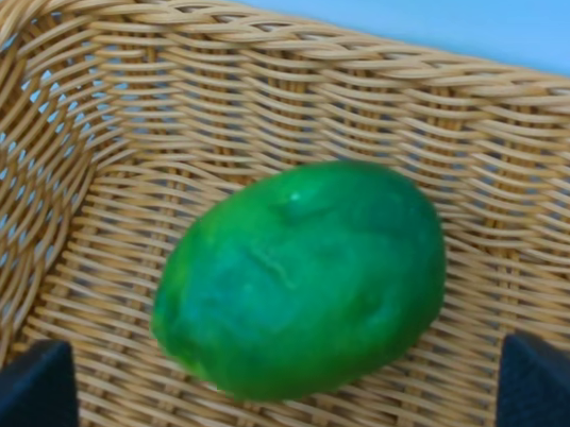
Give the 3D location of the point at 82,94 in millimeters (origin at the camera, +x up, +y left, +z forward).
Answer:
(41, 69, 217)

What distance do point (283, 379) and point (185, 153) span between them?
10.6cm

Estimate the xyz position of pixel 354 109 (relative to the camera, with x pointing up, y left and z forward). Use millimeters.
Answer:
(33, -22, 206)

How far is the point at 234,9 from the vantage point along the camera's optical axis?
0.635ft

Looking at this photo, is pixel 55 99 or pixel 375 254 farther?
pixel 55 99

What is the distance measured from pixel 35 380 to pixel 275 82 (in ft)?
0.425

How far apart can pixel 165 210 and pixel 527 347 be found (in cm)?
15.5

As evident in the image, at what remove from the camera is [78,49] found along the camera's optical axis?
20.8 cm

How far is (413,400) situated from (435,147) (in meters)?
0.081

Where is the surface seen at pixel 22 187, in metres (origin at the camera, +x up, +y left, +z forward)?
(0.009, 0.087, 0.211)

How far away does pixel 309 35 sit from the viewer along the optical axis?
7.52 inches

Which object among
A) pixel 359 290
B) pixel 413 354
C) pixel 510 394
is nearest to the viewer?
pixel 510 394

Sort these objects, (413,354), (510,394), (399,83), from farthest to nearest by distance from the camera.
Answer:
1. (413,354)
2. (399,83)
3. (510,394)

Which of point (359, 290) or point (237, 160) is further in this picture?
point (237, 160)

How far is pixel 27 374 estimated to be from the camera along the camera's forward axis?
100 millimetres

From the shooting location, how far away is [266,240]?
6.47 inches

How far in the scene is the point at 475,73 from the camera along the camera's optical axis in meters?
0.188

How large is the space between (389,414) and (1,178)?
14.4 cm

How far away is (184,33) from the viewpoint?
0.199 m

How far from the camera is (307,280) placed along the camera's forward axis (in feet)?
0.519

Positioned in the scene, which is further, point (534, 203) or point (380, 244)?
point (534, 203)

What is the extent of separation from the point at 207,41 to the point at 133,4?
2.5 cm

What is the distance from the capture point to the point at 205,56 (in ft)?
0.657
